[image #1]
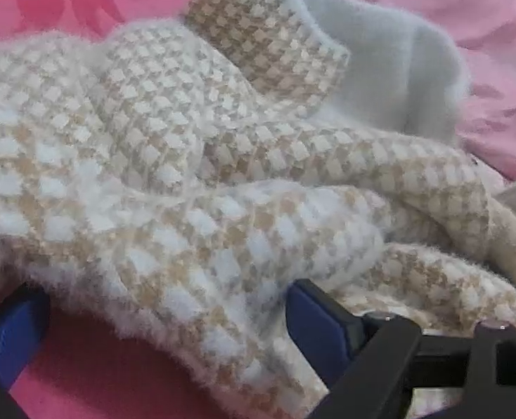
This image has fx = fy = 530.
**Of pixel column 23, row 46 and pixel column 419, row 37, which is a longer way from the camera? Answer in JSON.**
{"answer": "pixel column 419, row 37"}

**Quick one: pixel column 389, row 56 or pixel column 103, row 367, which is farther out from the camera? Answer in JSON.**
{"answer": "pixel column 389, row 56"}

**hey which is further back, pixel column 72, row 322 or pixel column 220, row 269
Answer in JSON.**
{"answer": "pixel column 72, row 322"}

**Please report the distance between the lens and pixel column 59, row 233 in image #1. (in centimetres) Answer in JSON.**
{"answer_cm": 12.4}

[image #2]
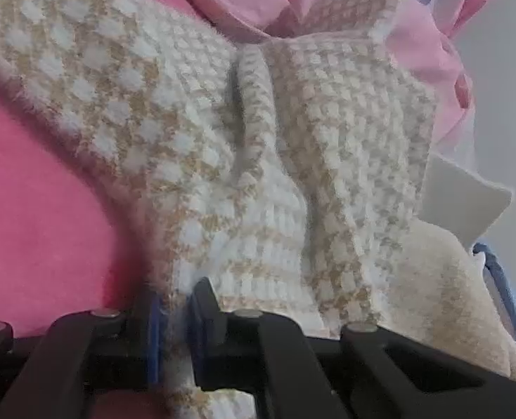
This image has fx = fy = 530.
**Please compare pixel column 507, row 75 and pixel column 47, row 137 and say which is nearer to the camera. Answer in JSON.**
{"answer": "pixel column 47, row 137"}

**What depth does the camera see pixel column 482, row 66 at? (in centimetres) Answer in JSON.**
{"answer_cm": 178.4}

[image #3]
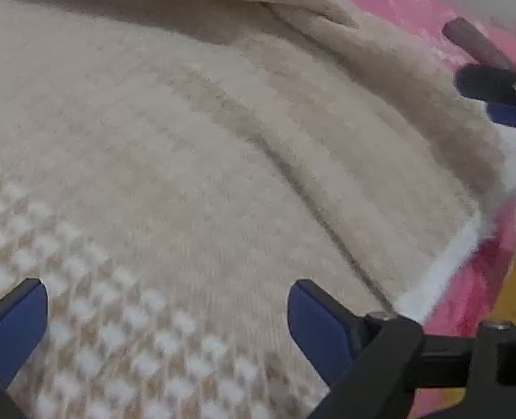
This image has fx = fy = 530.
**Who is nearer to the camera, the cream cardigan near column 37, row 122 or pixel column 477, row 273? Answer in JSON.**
{"answer": "cream cardigan near column 37, row 122"}

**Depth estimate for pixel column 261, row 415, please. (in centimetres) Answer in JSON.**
{"answer_cm": 17.2}

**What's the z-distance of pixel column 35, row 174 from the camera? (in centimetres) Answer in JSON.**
{"answer_cm": 20.5}

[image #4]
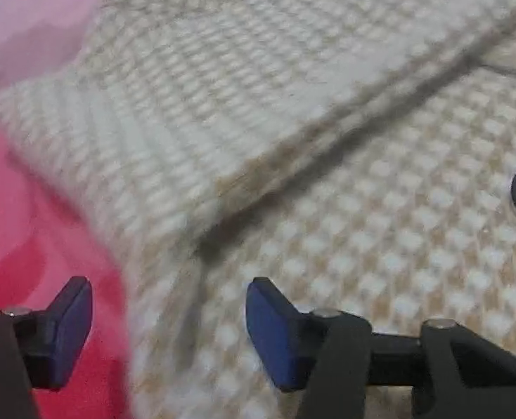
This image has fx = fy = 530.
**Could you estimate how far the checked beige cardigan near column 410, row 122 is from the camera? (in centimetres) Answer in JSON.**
{"answer_cm": 21.2}

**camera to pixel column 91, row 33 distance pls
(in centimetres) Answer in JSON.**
{"answer_cm": 34.4}

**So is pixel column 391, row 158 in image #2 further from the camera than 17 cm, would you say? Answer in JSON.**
{"answer": true}

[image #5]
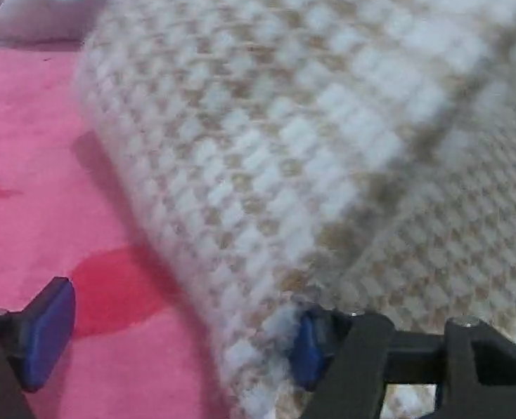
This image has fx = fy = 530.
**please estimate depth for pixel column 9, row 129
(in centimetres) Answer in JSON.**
{"answer_cm": 26.4}

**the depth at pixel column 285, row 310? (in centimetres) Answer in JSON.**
{"answer_cm": 12.8}

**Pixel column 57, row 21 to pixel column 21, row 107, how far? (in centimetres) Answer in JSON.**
{"answer_cm": 10.5}

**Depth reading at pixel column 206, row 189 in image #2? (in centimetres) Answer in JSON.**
{"answer_cm": 16.5}

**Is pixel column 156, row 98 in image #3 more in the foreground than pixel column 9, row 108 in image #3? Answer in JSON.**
{"answer": false}

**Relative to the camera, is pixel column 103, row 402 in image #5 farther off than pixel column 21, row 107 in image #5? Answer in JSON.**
{"answer": false}

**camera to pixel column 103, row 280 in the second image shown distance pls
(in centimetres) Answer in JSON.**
{"answer_cm": 13.5}

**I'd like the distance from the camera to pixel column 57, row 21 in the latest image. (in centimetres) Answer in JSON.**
{"answer_cm": 35.1}

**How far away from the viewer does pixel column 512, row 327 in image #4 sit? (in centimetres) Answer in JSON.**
{"answer_cm": 13.6}

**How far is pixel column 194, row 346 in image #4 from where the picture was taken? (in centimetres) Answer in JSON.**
{"answer_cm": 17.5}

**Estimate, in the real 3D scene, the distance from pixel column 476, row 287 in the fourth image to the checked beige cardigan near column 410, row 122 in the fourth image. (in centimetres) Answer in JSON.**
{"answer_cm": 8.5}

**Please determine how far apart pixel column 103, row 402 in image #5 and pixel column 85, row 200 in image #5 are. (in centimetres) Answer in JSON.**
{"answer_cm": 10.2}

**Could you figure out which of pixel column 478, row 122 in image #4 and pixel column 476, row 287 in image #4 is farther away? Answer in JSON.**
{"answer": "pixel column 478, row 122 in image #4"}

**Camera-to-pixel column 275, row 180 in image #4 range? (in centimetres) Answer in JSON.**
{"answer_cm": 20.8}

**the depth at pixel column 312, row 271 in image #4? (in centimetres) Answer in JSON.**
{"answer_cm": 18.2}

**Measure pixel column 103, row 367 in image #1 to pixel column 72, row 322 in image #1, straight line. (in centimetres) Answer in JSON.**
{"answer_cm": 1.9}

